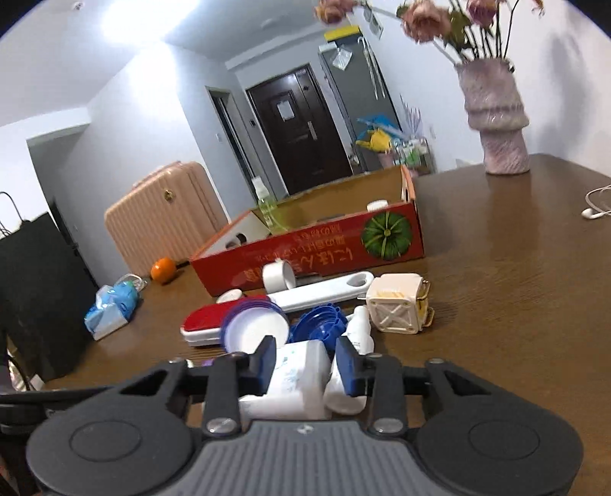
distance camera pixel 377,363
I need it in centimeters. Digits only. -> 9.7
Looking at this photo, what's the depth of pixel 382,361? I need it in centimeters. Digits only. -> 9.8
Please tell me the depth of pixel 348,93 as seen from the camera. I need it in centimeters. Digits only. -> 252.1
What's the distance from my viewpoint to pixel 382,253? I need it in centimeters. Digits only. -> 32.0
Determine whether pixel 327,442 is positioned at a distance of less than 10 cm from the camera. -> Yes
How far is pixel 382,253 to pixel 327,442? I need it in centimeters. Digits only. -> 28.5
